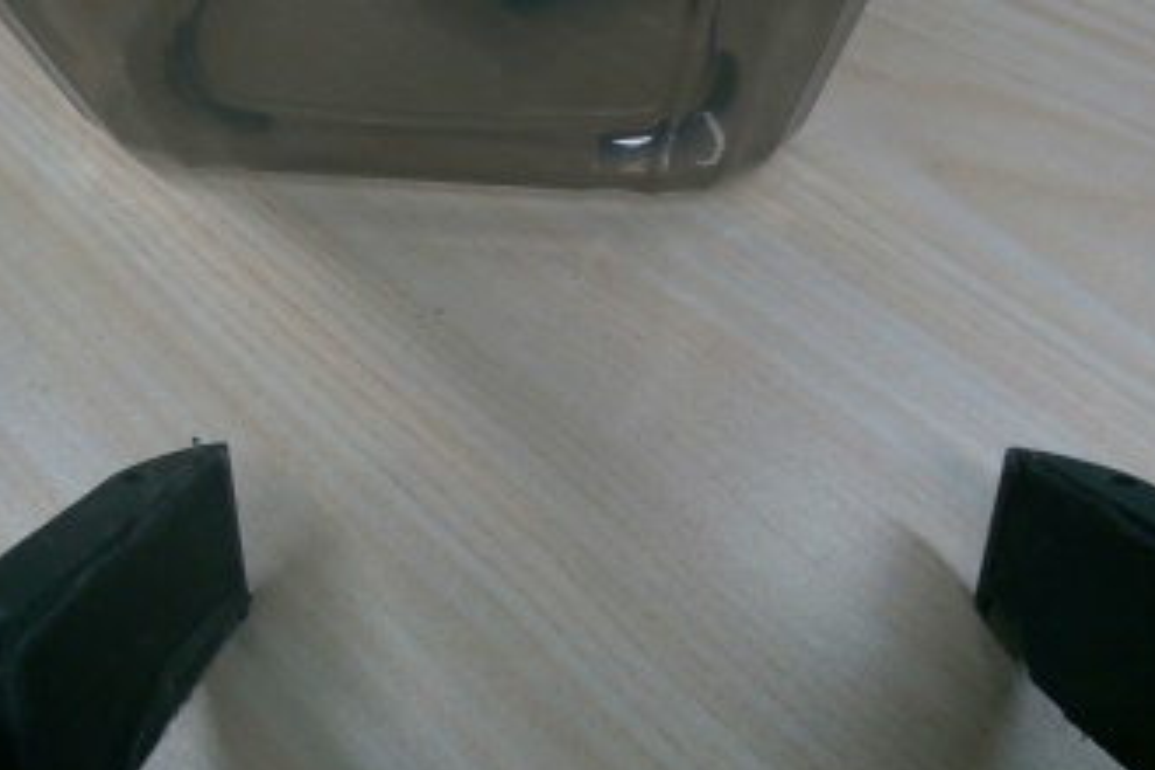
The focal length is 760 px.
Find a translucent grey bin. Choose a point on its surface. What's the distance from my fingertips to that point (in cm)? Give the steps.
Where the fingertips would meet: at (601, 463), depth ≈ 11.2 cm
Translucent grey bin: at (638, 96), depth ≈ 13.8 cm
Forward = object depth − fingertip depth = 13.8 − 11.2 = 2.6 cm
Right of the fingertips ≈ 0.9 cm
Down from the fingertips ≈ -6.5 cm
Straight-line distance = √(forward² + right² + down²) = √(2.6² + 0.9² + (-6.5)²) = 7.1 cm
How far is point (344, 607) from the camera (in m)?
0.098
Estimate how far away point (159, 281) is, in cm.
12.1
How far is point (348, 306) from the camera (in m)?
0.119
